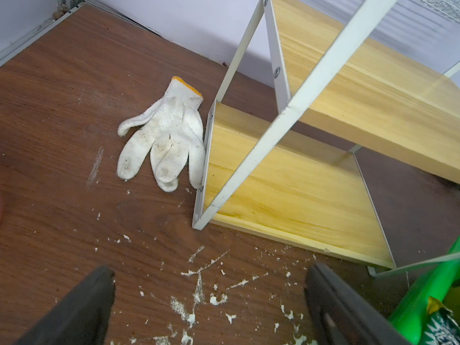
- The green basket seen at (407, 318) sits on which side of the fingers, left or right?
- Right.
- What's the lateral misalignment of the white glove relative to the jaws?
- Left by 2.0 inches.
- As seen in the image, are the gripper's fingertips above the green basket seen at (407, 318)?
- Yes.
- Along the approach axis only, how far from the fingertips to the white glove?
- Around 9.7 inches.
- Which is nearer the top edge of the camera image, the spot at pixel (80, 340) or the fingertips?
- The fingertips.
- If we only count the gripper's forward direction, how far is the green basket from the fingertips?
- Around 2.5 inches.
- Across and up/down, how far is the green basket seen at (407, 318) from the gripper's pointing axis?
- Right by 7.5 inches and down by 5.8 inches.
